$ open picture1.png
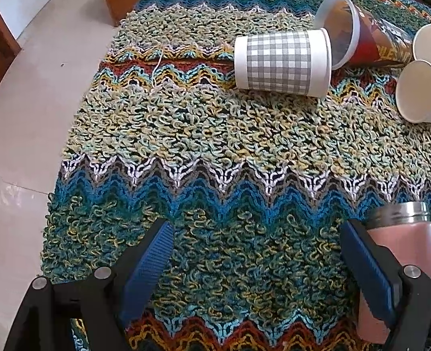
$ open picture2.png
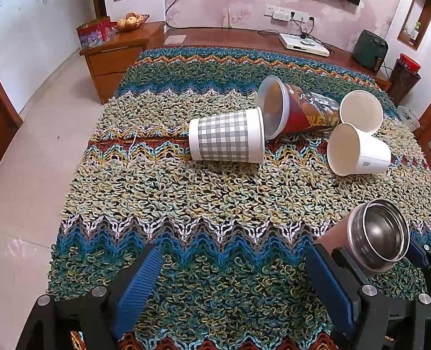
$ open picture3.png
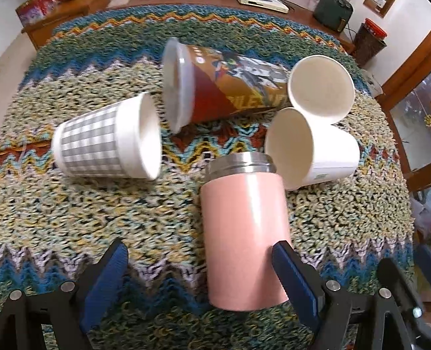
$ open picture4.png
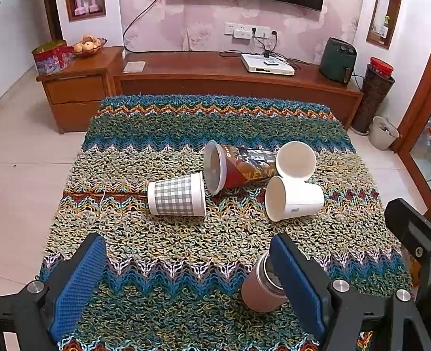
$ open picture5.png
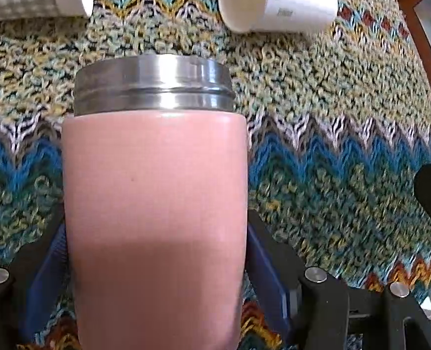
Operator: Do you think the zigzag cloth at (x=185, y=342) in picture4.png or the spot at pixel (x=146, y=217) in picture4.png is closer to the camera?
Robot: Going with the zigzag cloth at (x=185, y=342) in picture4.png.
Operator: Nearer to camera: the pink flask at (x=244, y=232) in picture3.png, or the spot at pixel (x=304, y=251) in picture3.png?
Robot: The pink flask at (x=244, y=232) in picture3.png is the nearer one.
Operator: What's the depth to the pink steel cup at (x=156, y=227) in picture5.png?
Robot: Close to 78 millimeters.
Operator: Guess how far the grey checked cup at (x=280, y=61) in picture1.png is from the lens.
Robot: The depth is 187 millimeters.
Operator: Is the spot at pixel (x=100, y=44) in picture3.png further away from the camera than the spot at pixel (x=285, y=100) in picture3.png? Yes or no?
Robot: Yes
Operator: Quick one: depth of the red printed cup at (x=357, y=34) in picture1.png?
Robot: It's 180 millimeters away.
